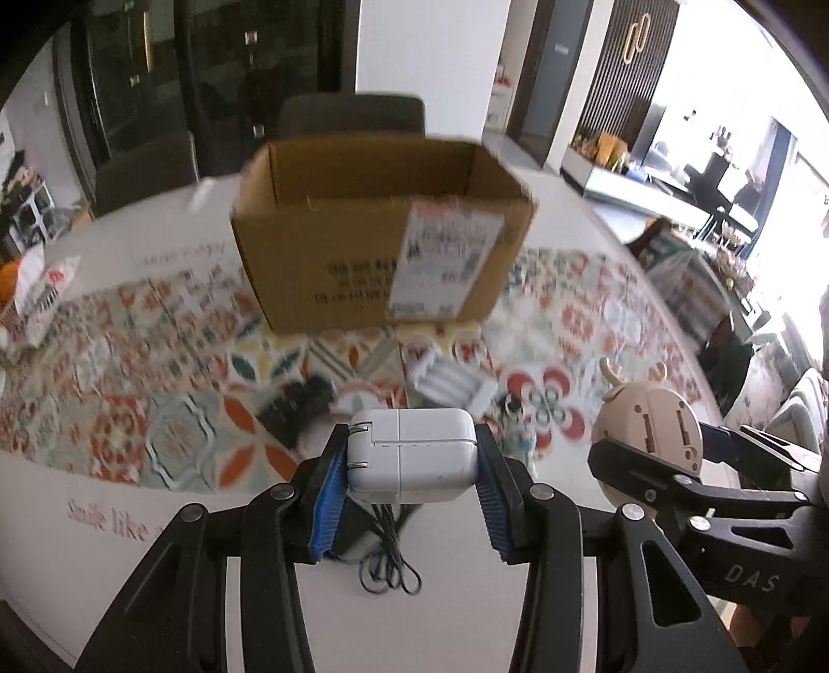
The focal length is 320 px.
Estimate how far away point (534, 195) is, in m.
0.548
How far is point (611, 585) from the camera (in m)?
0.050
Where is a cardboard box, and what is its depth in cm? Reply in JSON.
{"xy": [349, 228], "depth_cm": 20.6}
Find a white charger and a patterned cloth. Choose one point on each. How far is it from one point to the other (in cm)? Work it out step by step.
White charger: pixel (407, 456), depth ≈ 9.9 cm
Patterned cloth: pixel (148, 382), depth ≈ 26.4 cm
Gap across the image ≈ 29.0 cm
Depth gap = 26.4 - 9.9 = 16.5 cm
Total distance = √(gap across the image² + depth gap²) = √(29.0² + 16.5²) = 33.4 cm
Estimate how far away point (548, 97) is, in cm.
226.0
